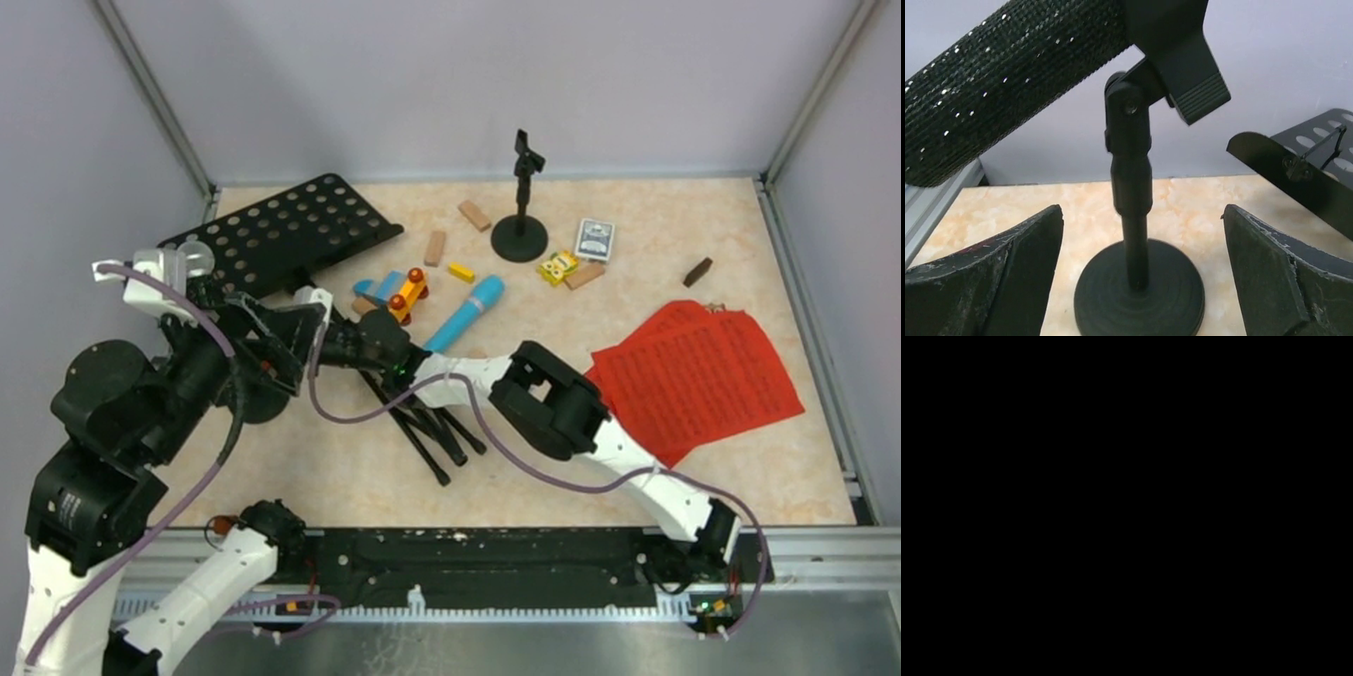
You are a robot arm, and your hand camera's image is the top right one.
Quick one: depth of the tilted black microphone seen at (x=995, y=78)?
11.5 centimetres, roughly.
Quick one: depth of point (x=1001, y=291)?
8.9 centimetres, roughly.
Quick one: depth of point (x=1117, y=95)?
14.0 centimetres, roughly.
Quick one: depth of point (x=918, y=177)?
12.6 centimetres, roughly.
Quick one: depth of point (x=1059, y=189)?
38.1 centimetres, roughly.
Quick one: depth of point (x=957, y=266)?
7.9 centimetres, roughly.
